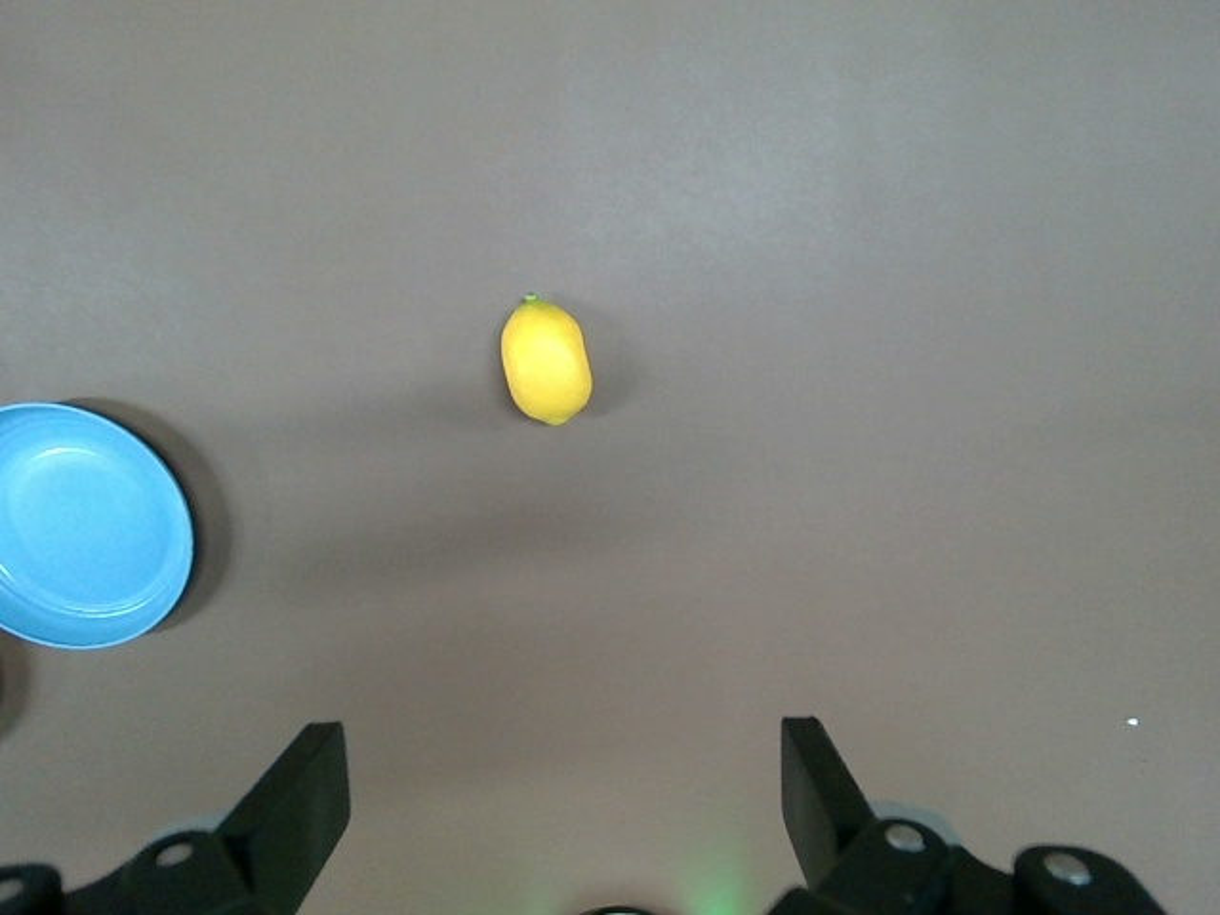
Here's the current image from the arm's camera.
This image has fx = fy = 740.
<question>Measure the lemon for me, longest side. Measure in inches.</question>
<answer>3.7 in</answer>
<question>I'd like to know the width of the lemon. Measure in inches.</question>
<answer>2.3 in</answer>
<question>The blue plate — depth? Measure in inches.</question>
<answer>22.5 in</answer>
